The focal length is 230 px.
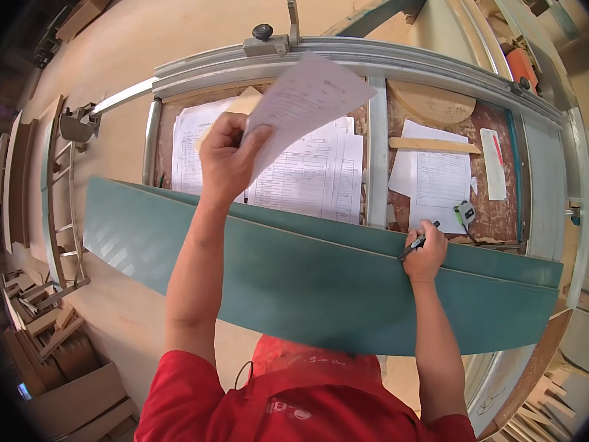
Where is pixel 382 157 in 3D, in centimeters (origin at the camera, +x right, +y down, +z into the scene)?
(21.4, -15.5, 51.0)

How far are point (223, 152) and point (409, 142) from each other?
46.7 centimetres

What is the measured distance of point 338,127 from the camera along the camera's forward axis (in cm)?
54.0

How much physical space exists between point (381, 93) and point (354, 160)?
20.1 cm

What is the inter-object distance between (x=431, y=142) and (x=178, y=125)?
732mm

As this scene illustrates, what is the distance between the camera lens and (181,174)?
1.905 ft

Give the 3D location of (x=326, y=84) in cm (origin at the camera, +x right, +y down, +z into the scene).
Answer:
(4.2, -19.0, 27.4)

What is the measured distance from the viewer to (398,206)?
0.54 meters

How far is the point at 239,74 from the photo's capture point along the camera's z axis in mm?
491

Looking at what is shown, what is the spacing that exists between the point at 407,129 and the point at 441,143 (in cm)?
11.2

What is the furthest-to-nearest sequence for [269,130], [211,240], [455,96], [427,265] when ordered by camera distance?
[455,96], [427,265], [211,240], [269,130]

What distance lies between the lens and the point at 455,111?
0.48 metres

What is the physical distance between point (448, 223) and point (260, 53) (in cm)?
67.6

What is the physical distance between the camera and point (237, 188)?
0.31m

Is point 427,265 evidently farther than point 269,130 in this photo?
Yes

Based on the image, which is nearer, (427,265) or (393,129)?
(427,265)

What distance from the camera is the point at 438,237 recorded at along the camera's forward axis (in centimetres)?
43.0

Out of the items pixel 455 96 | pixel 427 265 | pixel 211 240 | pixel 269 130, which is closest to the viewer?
pixel 269 130

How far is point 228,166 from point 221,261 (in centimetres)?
16.2

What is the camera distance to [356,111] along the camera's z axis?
53.6 cm

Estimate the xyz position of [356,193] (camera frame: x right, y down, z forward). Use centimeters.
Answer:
(15.3, -6.8, 54.7)

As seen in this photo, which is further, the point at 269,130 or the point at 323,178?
the point at 323,178

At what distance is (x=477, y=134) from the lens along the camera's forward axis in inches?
19.88
